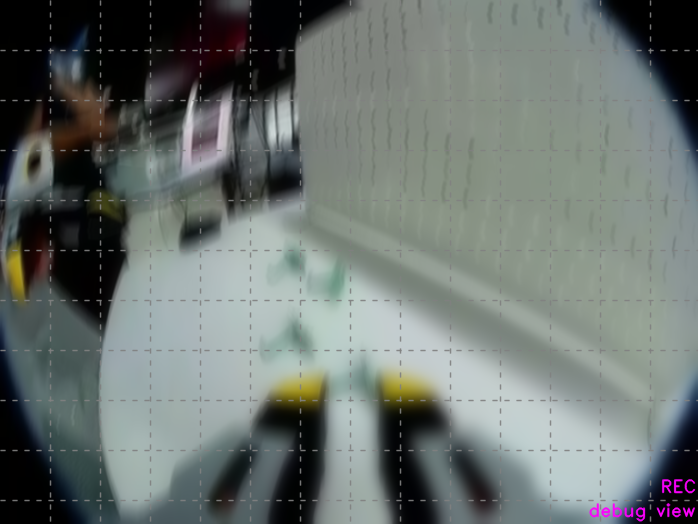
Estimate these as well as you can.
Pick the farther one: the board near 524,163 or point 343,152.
Point 343,152
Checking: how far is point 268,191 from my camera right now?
253.6 centimetres
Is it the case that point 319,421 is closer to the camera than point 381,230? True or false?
True
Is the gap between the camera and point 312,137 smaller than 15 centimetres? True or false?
False
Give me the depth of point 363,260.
30.2 centimetres
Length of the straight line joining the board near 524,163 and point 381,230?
21.0 centimetres
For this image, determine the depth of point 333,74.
24.6 centimetres
